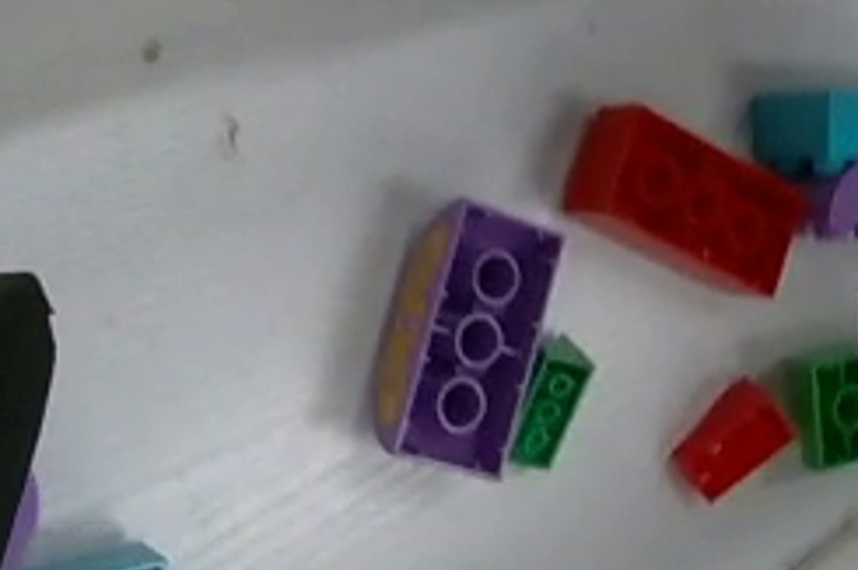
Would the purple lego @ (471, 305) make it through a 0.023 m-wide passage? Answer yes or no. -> no
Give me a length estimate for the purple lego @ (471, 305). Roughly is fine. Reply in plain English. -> My estimate is 0.06 m.
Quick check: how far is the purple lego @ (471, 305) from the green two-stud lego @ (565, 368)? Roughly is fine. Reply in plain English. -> They're about 0.04 m apart.
